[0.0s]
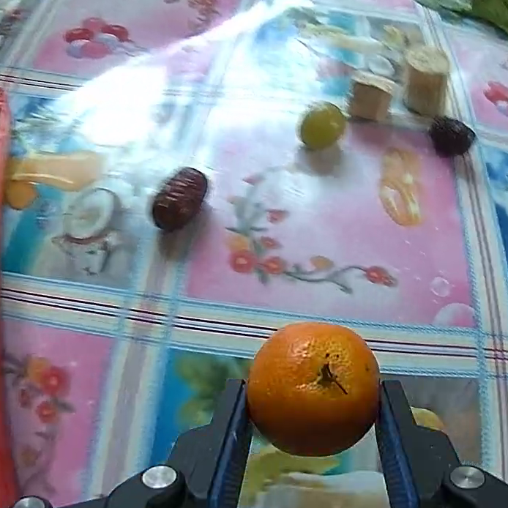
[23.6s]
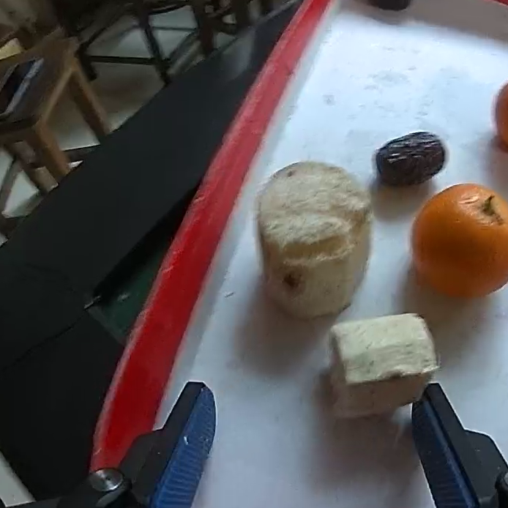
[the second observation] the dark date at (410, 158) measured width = 1.9 cm
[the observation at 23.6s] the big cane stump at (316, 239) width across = 3.2 cm
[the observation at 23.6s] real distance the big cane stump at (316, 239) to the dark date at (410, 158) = 5.5 cm
